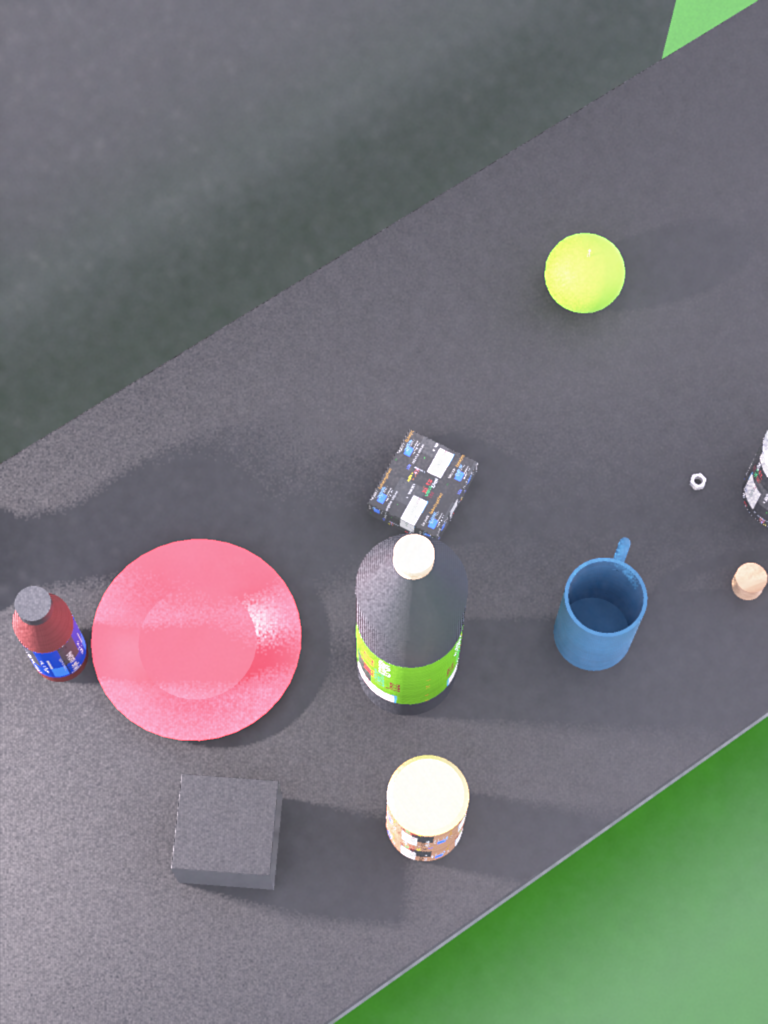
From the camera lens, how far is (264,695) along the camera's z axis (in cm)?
170.8

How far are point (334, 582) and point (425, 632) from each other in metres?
0.277

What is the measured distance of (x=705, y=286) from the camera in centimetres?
186.6

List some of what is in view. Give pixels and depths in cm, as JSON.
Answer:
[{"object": "box", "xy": [227, 831], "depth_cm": 161.1}, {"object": "plate", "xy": [196, 639], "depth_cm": 173.6}]

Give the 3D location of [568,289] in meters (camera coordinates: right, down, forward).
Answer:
(0.172, -0.207, 1.805)

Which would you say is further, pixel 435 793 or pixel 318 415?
pixel 318 415

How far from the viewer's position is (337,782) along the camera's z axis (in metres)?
1.696

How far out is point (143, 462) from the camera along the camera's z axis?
1800 millimetres

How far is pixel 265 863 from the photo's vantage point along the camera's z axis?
63.09 inches

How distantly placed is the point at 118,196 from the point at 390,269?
26.9 cm

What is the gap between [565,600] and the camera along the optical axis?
1644mm

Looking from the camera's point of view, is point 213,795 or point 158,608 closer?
point 213,795

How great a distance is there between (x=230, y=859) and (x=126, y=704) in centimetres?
18.4

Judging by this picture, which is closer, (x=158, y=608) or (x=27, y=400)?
(x=158, y=608)

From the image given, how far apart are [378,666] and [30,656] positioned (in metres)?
0.308

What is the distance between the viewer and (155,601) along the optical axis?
174.8 centimetres

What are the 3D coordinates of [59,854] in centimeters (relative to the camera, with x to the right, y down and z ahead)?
(-28.0, 29.5, 167.3)

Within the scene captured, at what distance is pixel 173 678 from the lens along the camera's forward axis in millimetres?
1723
